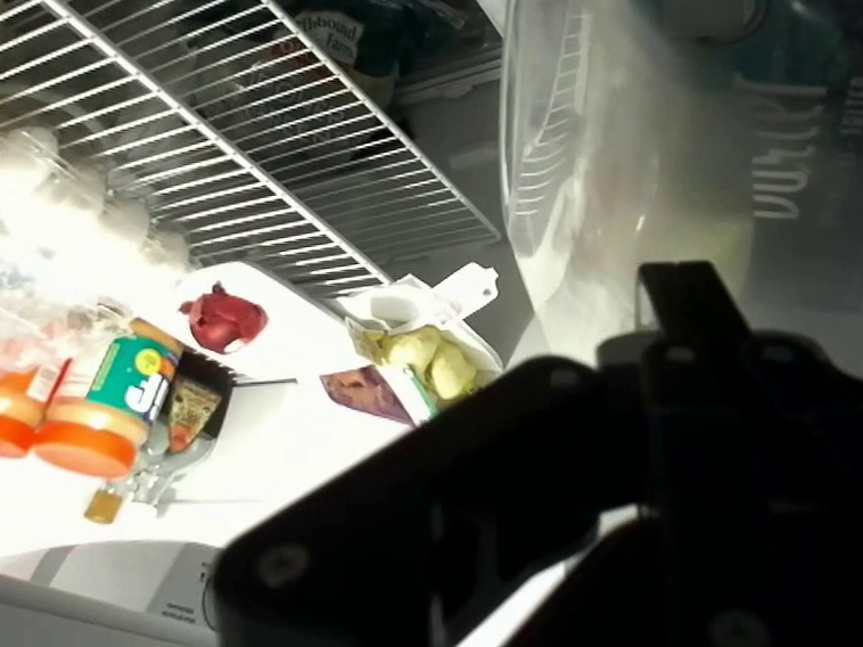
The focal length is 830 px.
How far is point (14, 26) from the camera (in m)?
0.570
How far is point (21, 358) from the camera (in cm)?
68.3
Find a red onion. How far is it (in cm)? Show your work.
Location: (224, 319)
Edges: (209, 292), (241, 344)
Apparent size = sqrt((241 - 209)^2 + (344 - 292)^2) = 61 px
Real size ≈ 6.4 cm
Depth = focal length * real size / apparent size = 830 * 6.4 / 61 = 87.1 cm
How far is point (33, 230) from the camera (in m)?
0.656
